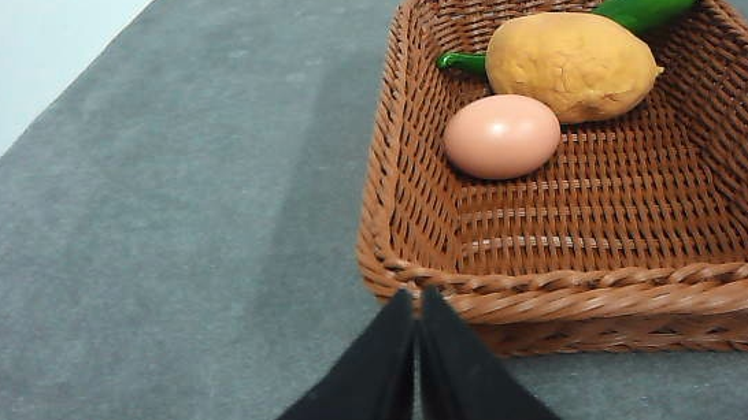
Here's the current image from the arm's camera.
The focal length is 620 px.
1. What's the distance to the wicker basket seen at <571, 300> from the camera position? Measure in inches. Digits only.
7.5
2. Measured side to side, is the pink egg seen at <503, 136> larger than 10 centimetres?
Nope.
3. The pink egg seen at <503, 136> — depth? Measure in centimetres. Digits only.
30.4
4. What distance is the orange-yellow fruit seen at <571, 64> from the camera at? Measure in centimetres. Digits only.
32.8
